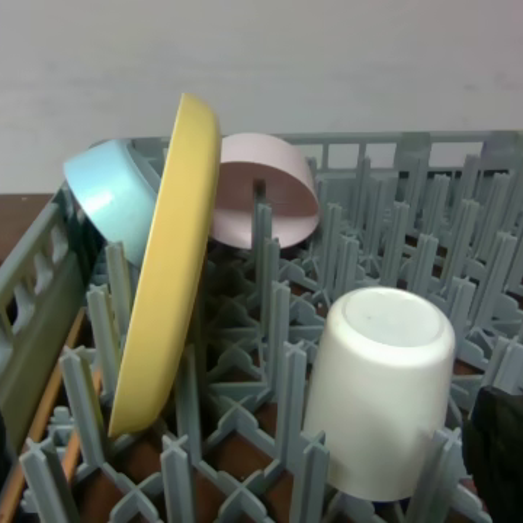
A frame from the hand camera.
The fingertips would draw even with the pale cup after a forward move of 9.1 centimetres.
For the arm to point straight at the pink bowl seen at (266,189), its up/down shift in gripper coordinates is 4.0 centimetres down.
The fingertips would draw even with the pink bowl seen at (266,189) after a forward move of 31.4 centimetres.
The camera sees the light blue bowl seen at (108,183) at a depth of 34.5 centimetres.
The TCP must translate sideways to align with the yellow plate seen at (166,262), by 2.4 centimetres to the left.
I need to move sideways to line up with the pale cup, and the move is 6.4 centimetres to the right.
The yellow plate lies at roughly 18.2 centimetres from the camera.
